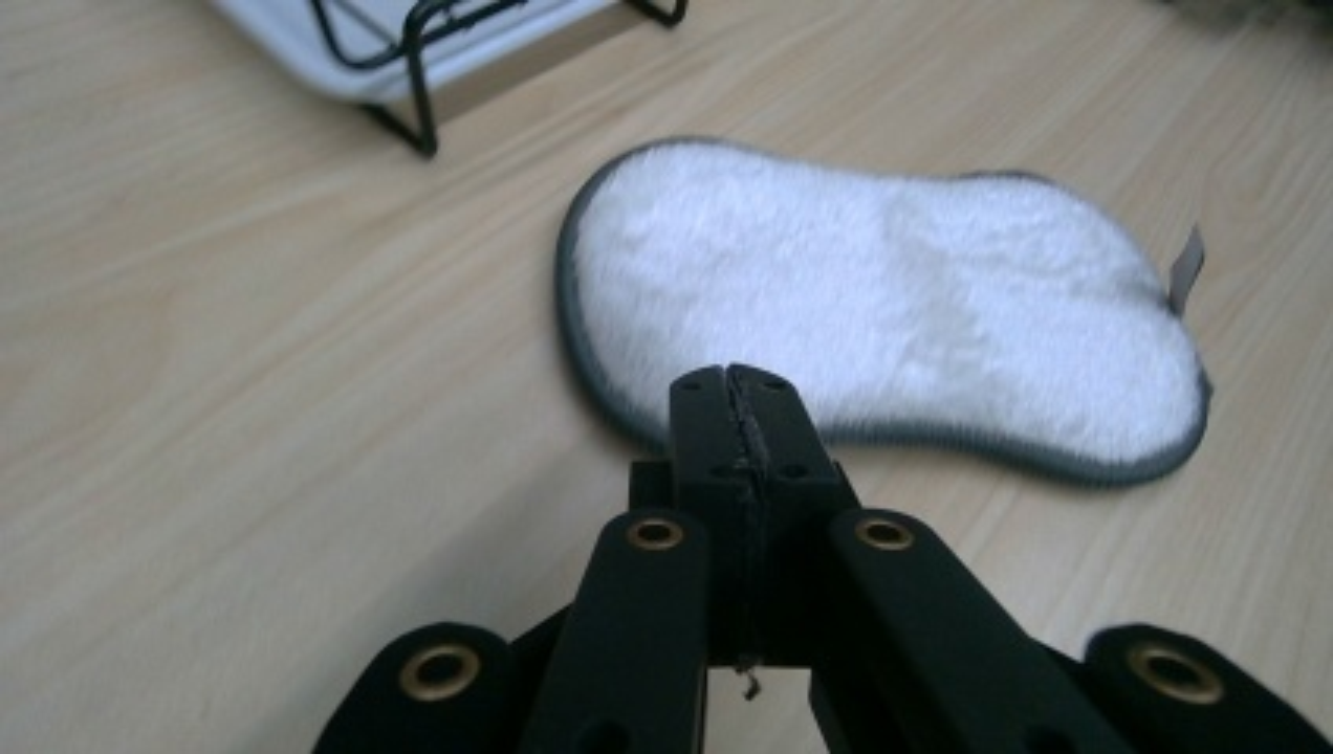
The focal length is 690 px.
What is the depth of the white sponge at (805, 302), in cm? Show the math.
True size ~ 18.0 cm
Endpoints: (558, 280), (1190, 338)
Size in the image = sqrt((1190 - 558)**2 + (338 - 280)**2) = 635 px
Distance = focal length * true size / size in the image = 690 * 18.0 / 635 = 19.6 cm
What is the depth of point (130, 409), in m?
0.14
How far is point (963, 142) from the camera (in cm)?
23.5
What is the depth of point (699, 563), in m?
0.07
